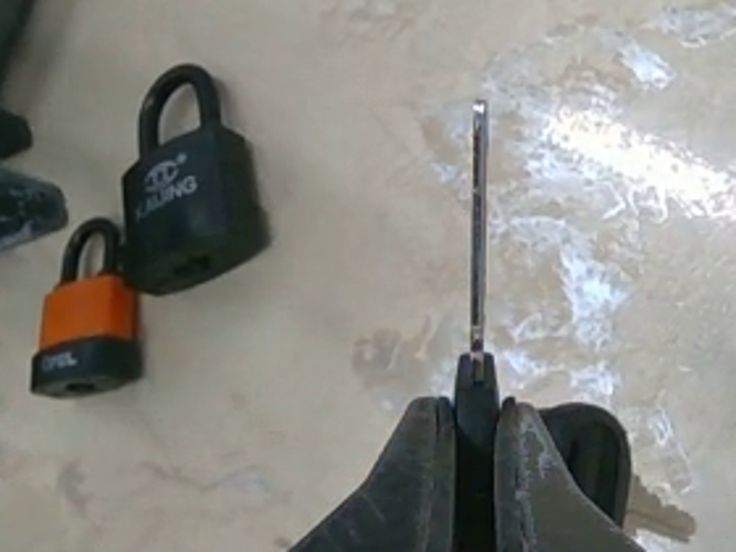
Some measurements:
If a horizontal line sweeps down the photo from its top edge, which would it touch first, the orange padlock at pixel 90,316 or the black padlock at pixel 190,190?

the black padlock

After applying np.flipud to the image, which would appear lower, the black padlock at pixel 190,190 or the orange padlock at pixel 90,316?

the black padlock

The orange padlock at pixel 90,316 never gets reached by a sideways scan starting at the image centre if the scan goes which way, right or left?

right

